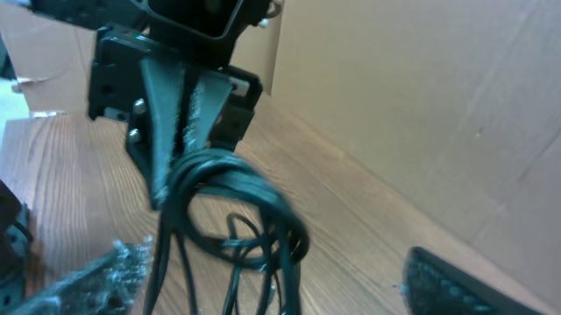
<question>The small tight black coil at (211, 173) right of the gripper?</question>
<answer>No</answer>
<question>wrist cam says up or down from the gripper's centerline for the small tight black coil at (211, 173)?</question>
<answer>Up</answer>
